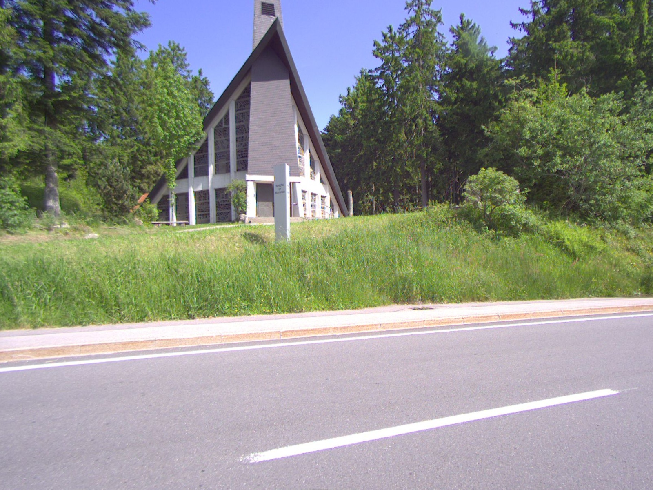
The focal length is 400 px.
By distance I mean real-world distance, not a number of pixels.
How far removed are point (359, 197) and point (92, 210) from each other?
32302mm

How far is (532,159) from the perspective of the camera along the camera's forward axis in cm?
1718

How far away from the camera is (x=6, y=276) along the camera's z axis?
761 centimetres

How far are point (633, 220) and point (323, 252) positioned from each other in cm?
1719

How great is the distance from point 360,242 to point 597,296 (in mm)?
7350

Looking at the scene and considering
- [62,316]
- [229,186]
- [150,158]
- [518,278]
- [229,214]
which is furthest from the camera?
[150,158]

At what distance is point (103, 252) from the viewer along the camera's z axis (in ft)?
34.6

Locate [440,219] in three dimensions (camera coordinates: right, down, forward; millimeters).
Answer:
(4373, -937, 15407)

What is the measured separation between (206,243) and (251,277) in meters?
3.28

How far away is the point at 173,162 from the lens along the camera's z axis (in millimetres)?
30749

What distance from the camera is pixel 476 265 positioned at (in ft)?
42.6

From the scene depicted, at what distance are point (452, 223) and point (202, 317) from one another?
8.94 meters

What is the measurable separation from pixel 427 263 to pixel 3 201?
1493cm

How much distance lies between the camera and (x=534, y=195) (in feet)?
62.0

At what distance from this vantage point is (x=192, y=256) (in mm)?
9874

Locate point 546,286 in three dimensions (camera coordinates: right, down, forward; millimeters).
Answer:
(6984, 1275, 12851)

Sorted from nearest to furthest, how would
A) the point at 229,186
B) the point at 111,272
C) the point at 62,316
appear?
the point at 62,316, the point at 111,272, the point at 229,186

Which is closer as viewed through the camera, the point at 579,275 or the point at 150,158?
the point at 579,275

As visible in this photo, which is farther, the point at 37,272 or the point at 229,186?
the point at 229,186

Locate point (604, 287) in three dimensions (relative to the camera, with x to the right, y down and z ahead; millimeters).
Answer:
(9539, 1392, 13893)

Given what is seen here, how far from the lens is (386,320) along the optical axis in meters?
7.80

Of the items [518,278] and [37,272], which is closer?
[37,272]

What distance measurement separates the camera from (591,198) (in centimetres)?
1755
